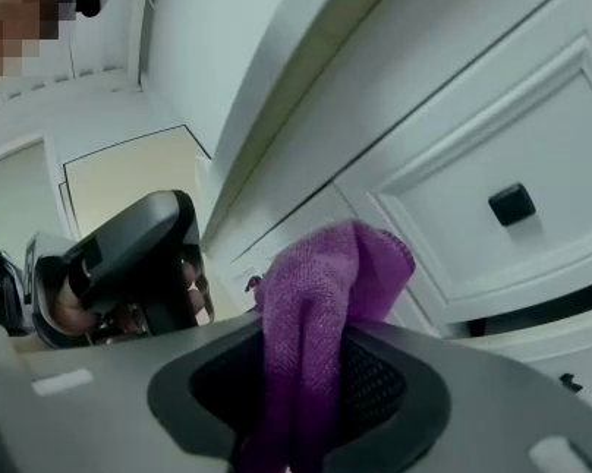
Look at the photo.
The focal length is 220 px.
Q: Am I right that the point at (296, 378) is closer to the camera than the point at (498, 284), or not? Reply YES or NO.
A: YES.
Q: Checking: how far is the cloth near (320, 311) from the point at (280, 142) (centimeters)?
A: 24.1 centimeters.
Q: I'd like the distance from the camera to the cloth near (320, 311). In centimeters, please.
A: 8.8 centimeters.
